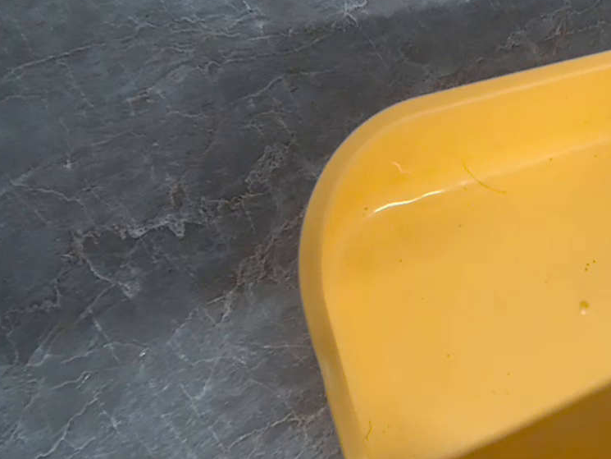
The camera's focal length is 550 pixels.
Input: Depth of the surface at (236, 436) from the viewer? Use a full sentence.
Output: Seen from the camera, the surface at (236, 436) lies at a depth of 20.2 cm.
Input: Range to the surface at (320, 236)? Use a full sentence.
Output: The distance from the camera to the surface at (320, 236) is 15.2 cm.
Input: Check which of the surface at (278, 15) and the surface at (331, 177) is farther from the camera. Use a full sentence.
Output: Of the surface at (278, 15) and the surface at (331, 177), the more distant from the viewpoint is the surface at (278, 15).
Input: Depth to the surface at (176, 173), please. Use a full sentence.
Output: The surface at (176, 173) sits 21.8 cm from the camera.
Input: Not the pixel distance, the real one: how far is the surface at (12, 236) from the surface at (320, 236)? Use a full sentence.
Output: The surface at (12, 236) and the surface at (320, 236) sit about 11.4 cm from each other.
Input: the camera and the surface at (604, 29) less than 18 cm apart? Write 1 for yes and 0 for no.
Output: 0
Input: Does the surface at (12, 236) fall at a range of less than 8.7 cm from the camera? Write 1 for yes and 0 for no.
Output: 0
